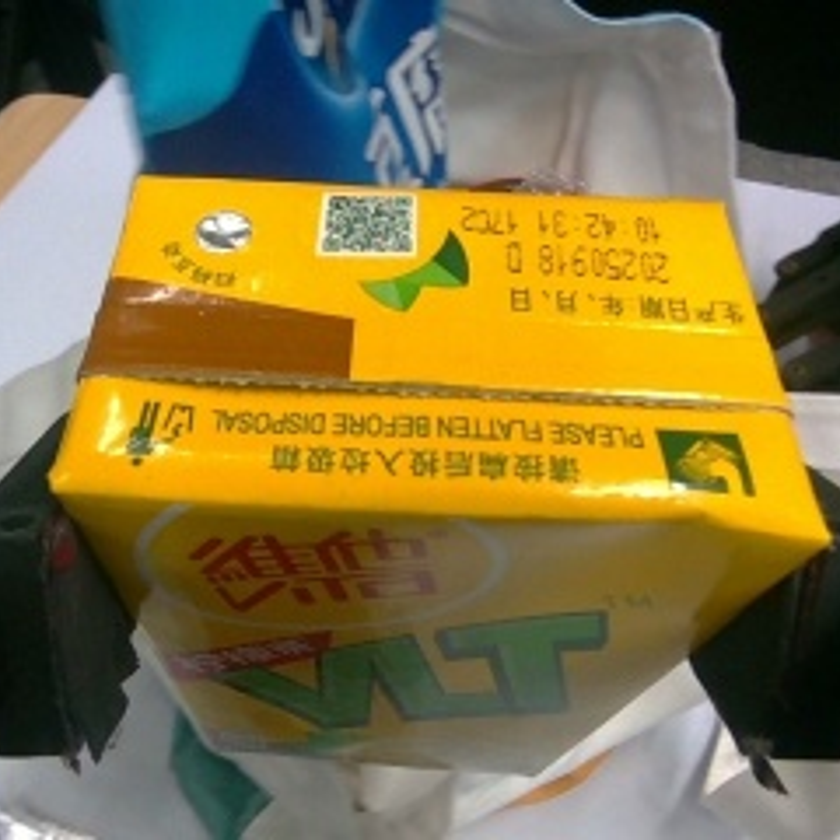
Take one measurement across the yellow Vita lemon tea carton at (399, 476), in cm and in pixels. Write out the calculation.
True span ≈ 6.7 cm
Edges: (58, 459), (813, 497)
Span in pixels = √((813 − 58)² + (497 − 459)²) = 756 px
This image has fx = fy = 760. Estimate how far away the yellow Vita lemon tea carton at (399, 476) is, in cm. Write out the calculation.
Depth = focal length × true span / span in pixels = 760 × 6.7 / 756 = 6.7 cm
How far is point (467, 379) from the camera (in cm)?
7.1
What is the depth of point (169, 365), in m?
0.073
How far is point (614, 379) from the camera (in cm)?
7.1
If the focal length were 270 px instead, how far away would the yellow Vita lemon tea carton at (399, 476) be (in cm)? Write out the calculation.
Depth = focal length × true span / span in pixels = 270 × 6.7 / 756 = 2.4 cm
